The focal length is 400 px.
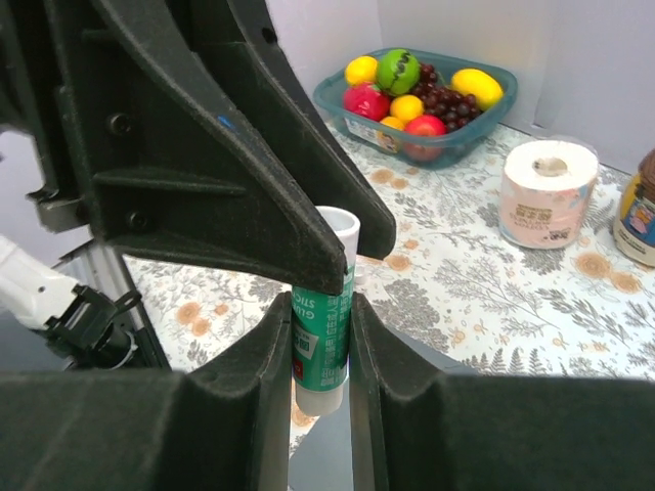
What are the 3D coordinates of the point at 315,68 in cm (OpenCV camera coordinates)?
(-2.6, -39.4, 86.6)

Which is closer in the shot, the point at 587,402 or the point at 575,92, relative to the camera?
the point at 587,402

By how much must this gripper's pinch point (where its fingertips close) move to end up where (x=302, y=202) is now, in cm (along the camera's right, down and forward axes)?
(-0.5, -3.2, -4.4)

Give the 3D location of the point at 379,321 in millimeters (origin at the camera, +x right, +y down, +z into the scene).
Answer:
(15, 20, 115)

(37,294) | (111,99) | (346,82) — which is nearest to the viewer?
(111,99)

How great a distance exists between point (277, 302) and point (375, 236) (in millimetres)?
40

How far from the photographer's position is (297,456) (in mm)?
448

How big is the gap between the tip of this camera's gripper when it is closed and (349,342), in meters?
0.023

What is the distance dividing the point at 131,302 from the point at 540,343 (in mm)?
592

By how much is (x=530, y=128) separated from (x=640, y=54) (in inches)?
7.93

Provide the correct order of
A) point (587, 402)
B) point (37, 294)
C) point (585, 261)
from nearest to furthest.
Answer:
point (587, 402) < point (37, 294) < point (585, 261)

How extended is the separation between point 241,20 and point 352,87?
721 mm

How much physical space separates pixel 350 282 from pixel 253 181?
0.041 m

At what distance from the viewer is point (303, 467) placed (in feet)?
1.439

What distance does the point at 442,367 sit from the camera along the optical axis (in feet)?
1.562

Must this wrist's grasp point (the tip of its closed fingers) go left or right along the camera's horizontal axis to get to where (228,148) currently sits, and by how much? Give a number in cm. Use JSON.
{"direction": "left", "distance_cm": 2.5}

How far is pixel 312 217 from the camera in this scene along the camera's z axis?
105 mm

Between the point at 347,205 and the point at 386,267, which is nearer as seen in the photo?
the point at 347,205

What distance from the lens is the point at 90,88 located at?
11.0cm

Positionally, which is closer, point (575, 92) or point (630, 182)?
point (630, 182)

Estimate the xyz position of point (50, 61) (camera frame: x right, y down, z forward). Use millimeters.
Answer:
(-79, -54, 114)

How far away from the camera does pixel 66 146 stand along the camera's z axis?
4.86 inches

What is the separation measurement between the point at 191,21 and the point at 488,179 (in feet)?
2.052

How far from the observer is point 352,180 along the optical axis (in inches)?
4.58

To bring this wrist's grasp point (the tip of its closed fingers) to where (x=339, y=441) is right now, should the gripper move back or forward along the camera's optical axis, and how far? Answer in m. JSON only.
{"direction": "forward", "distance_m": 0.299}

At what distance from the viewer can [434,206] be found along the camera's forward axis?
0.651 meters

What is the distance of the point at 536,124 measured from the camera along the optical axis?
0.718 metres
